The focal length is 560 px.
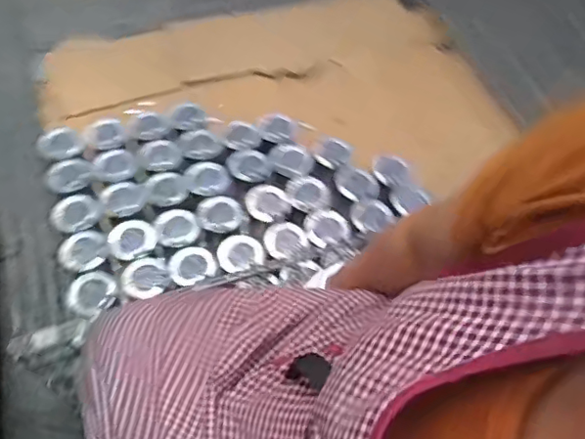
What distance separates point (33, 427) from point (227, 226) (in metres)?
0.548

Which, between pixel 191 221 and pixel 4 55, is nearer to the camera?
pixel 191 221

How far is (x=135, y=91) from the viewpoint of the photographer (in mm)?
1474

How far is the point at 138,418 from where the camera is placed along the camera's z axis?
1.820ft

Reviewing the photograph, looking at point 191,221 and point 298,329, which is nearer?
point 298,329

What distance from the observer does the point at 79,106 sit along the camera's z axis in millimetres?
1427

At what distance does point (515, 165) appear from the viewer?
30.1cm

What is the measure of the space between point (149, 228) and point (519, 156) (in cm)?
96.7

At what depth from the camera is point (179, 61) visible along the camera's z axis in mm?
1474

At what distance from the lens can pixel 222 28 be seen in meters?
1.460

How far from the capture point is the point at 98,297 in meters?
1.070

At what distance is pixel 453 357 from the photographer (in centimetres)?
28.1

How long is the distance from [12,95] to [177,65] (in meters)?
0.542

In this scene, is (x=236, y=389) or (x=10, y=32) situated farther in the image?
(x=10, y=32)

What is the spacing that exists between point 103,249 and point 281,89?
675 mm

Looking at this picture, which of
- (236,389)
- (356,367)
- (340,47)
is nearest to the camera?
(356,367)

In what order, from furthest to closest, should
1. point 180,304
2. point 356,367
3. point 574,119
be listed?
point 180,304 > point 356,367 > point 574,119

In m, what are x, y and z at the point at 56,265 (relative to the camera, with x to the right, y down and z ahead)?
(-0.453, 0.088, 1.074)

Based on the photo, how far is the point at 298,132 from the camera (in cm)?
131.3

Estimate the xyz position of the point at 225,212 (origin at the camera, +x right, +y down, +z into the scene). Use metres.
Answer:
(-0.142, -0.015, 1.189)

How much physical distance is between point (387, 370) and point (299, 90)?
1299 mm

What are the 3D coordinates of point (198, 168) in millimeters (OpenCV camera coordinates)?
(-209, -113, 1241)

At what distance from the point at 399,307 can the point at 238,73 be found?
1.260m
